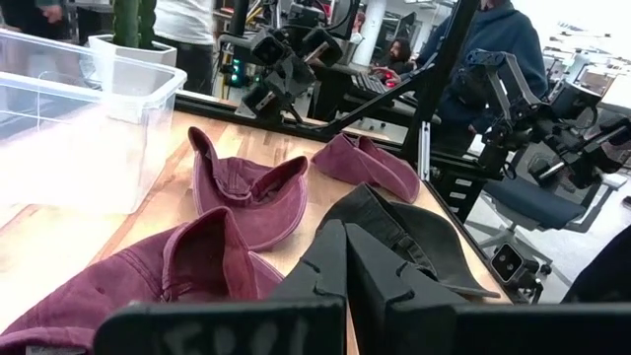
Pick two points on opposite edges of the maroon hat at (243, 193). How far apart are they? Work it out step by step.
Real size ~ 13.6 cm
Edge pixels: (193, 180), (304, 210)
Size in pixels = sqrt((304 - 193)**2 + (210 - 180)**2) = 115 px
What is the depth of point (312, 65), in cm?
97.7
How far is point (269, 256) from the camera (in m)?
0.362
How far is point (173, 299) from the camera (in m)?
0.260
